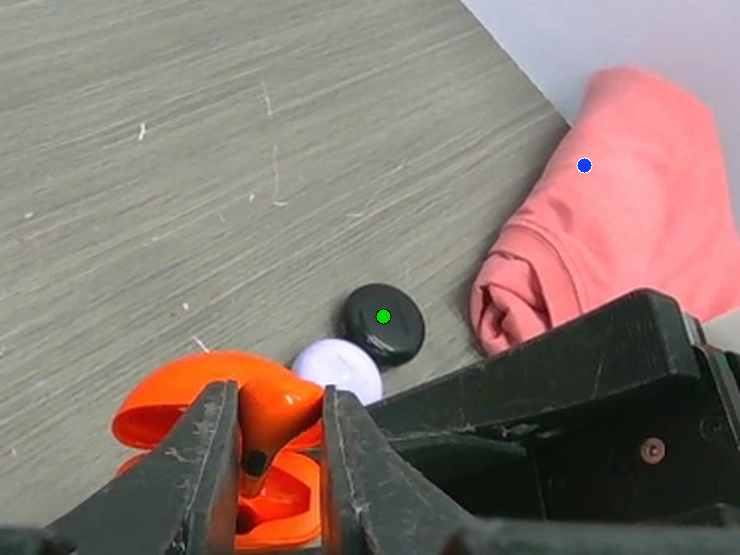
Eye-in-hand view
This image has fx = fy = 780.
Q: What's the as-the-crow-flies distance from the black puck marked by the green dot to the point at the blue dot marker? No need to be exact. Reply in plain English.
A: Straight line: 0.19 m.
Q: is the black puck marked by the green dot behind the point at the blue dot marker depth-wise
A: No.
